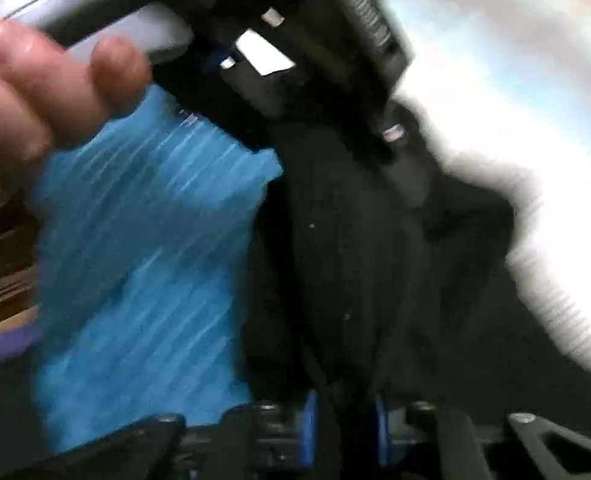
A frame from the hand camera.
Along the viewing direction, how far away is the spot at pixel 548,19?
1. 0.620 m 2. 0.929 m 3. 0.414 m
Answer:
1
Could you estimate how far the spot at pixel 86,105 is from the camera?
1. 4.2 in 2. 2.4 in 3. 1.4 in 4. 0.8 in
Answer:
1
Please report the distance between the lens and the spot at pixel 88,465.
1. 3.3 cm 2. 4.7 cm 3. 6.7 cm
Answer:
3
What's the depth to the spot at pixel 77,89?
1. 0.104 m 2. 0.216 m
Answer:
1
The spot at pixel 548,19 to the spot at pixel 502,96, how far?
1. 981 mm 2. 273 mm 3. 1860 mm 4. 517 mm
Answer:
2
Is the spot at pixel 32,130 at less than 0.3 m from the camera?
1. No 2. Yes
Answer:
2
